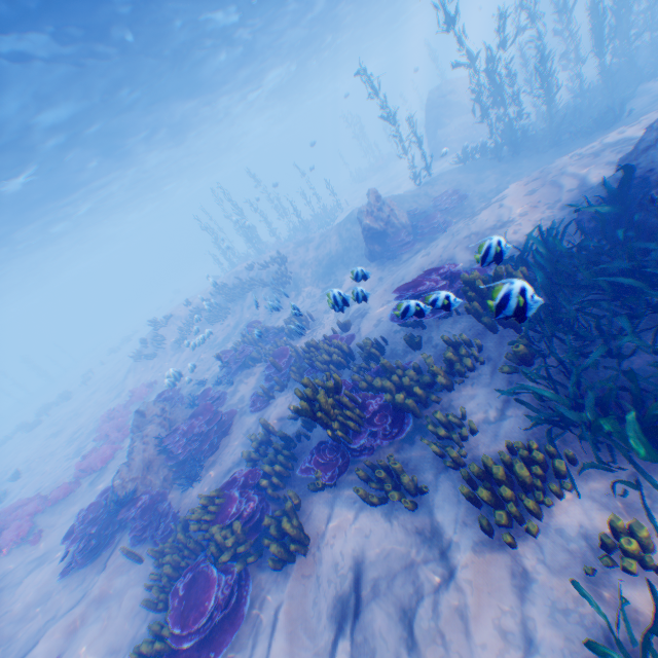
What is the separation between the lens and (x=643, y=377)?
13.8 feet

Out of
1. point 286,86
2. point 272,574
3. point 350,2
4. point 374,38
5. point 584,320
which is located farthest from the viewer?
point 374,38

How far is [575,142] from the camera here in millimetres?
14242

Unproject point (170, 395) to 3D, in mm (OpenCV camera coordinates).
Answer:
(-6284, 2623, 13016)

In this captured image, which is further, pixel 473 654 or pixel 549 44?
pixel 549 44

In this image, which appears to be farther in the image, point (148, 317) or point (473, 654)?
point (148, 317)

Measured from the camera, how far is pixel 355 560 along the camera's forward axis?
17.7ft

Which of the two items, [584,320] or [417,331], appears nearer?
[584,320]

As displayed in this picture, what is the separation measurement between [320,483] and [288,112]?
195ft

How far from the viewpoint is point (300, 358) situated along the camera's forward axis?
11695 mm

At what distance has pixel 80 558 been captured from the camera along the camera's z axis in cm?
877

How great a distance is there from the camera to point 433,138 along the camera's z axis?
1089 inches

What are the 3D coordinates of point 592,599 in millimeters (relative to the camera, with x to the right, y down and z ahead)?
(2824, 2901, 3523)

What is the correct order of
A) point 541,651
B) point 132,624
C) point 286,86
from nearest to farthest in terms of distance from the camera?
point 541,651
point 132,624
point 286,86

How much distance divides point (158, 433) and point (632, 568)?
1148cm

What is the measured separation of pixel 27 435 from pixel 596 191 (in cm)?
3796

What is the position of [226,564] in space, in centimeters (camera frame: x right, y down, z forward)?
(-198, 457, 637)

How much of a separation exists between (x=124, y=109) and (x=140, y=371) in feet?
51.7

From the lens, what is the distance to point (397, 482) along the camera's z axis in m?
5.81

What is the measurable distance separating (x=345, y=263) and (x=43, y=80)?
1391 centimetres

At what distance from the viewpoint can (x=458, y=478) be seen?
5305 millimetres

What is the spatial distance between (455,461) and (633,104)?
728 inches

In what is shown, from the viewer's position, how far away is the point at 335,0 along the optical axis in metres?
22.7
